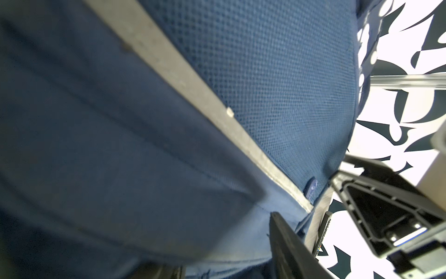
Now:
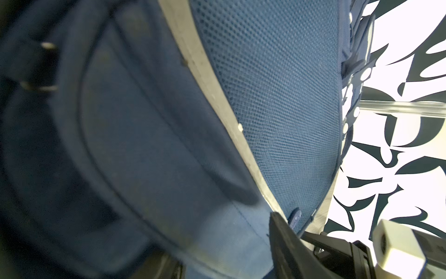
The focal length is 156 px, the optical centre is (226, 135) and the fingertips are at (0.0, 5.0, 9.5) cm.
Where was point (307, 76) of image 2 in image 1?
out of view
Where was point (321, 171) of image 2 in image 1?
[336, 134]
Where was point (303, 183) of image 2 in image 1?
[316, 152]
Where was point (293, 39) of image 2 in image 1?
out of view
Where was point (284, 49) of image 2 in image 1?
out of view
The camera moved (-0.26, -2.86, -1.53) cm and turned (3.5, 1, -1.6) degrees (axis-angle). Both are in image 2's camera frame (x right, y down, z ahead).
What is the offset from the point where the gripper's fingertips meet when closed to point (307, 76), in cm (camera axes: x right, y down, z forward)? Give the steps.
Match in image 1: out of view, so can't triangulate
Depth by eye ~ 9.8 cm
Right of the camera ~ 5.0 cm
Down from the camera ~ -3.4 cm
From the fingertips = (right, down, depth) - fingertips = (5.0, -3.4, 9.8) - (0.0, 5.0, 9.5) = (5.0, -8.4, 0.3) cm
If I closed now, would that point be between the fingertips? no
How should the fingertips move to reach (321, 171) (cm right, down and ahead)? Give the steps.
Match in image 1: (336, 134)
Lens distortion: small, but non-square pixels can throw off triangulation
Depth by eye ~ 16.9 cm
Right of the camera ~ 10.3 cm
Down from the camera ~ 3.7 cm
From the fingertips = (right, down, depth) - fingertips = (10.3, 3.7, 16.9) - (0.0, 5.0, 9.5) = (10.3, -1.3, 7.4) cm
If I closed now, would that point be between the fingertips? no
